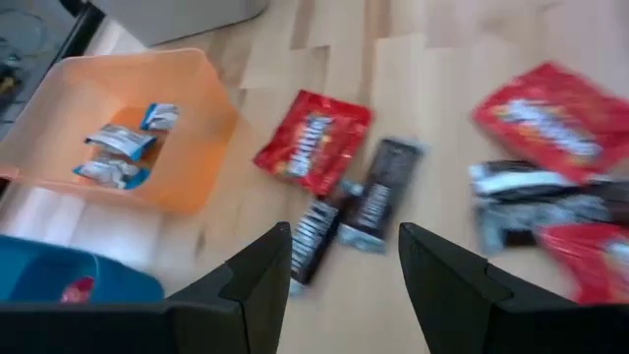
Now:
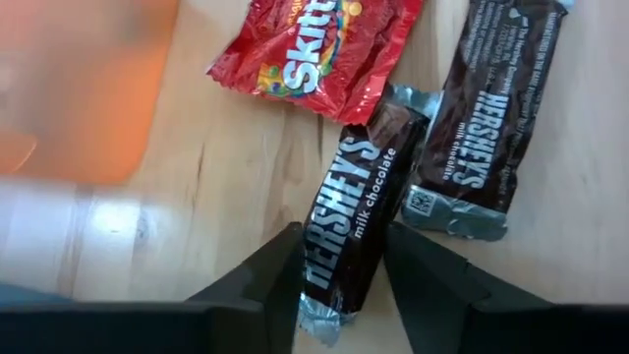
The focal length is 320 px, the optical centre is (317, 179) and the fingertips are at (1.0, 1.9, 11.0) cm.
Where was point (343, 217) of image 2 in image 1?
[309, 238]
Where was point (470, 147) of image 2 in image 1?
[370, 209]
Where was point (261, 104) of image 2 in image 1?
[277, 179]
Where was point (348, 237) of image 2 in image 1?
[310, 247]
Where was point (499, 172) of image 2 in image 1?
[383, 221]
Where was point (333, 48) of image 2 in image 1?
[315, 156]
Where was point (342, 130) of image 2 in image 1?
[314, 196]
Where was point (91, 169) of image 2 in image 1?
[179, 203]
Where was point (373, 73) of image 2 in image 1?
[332, 171]
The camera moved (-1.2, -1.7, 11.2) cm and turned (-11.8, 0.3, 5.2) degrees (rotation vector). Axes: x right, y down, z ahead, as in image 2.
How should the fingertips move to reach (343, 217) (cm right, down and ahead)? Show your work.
In image 1: (309, 238)
Lens distortion: small
Without the rotation = (309, 238) rotated by (11.8, -0.3, -5.2) degrees = (310, 172)
Disparity in y = 172 − 217 = -45 px
Pixels from centre = 172 − 179 = -7 px
Depth = (focal length × move down − pixels from centre × move ahead) / disparity = (320 × (-1.7) − (-7) × 11.2) / (-45) = (-544 − (-78.4)) / (-45) = -465.6 / (-45) = 10.3 cm
Right of the camera = (x − centre x) × depth / focal length = (343 − 317) × 10.3 / 320 = 0.8 cm
Down from the camera = (y − centre y) × depth / focal length = (217 − 179) × 10.3 / 320 = 1.2 cm
Offset = (right, down, depth) − fingertips = (0.8, 1.2, 10.3) − (1.0, 1.9, 11.0) = (-0.2, -0.7, -0.7) cm
Between the fingers? yes
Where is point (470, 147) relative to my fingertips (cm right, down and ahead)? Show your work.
In image 1: (370, 209)
Lens distortion: small
Without the rotation = (370, 209) rotated by (11.8, -0.3, -5.2) degrees = (368, 138)
Disparity in x = 368 − 470 = -102 px
Pixels from centre = 368 − 317 = 51 px
Depth = (focal length × move right − pixels from centre × move ahead) / disparity = (320 × (-1.2) − 51 × 11.2) / (-102) = (-384 − 571.2) / (-102) = -955.2 / (-102) = 9.4 cm
Right of the camera = (x − centre x) × depth / focal length = (470 − 317) × 9.4 / 320 = 4.5 cm
Down from the camera = (y − centre y) × depth / focal length = (147 − 179) × 9.4 / 320 = -0.9 cm
Offset = (right, down, depth) − fingertips = (4.5, -0.9, 9.4) − (1.0, 1.9, 11.0) = (3.5, -2.8, -1.6) cm
Between the fingers? no
